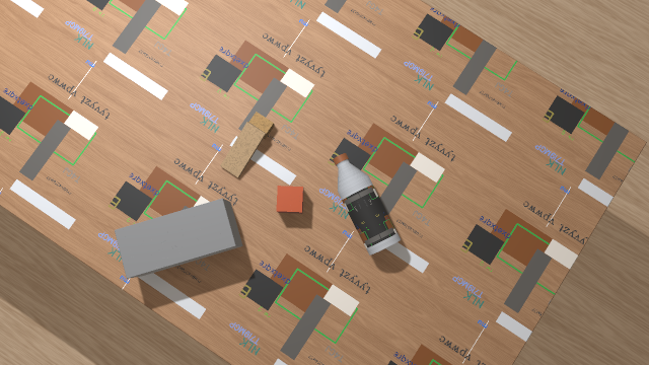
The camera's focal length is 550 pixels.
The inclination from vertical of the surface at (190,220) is 90°.
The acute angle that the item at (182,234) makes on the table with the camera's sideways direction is 17°.
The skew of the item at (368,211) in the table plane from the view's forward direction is 29°.
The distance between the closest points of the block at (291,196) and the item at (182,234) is 8.7 centimetres.
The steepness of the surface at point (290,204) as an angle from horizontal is 0°.
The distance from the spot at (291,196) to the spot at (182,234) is 21.9 centimetres.
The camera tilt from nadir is 7°.
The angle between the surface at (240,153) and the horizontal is 15°.
